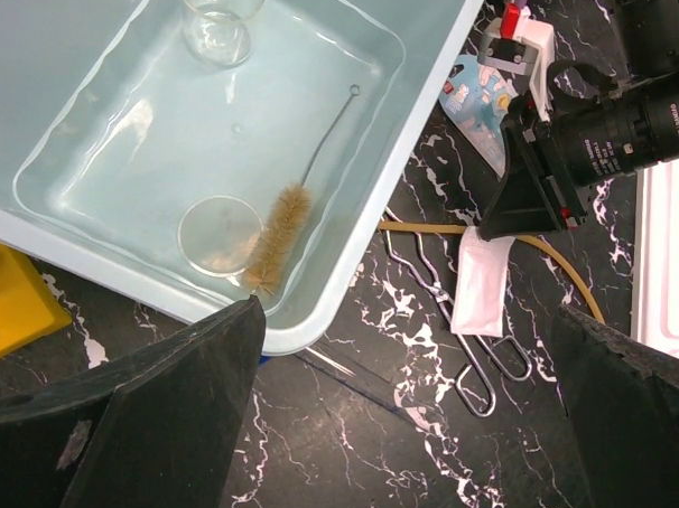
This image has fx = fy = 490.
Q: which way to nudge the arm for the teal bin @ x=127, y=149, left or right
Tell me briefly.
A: The teal bin lies to the gripper's left.
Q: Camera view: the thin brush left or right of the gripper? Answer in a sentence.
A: The side of the gripper that the thin brush is on is the left.
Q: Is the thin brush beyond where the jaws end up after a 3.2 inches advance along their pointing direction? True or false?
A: true
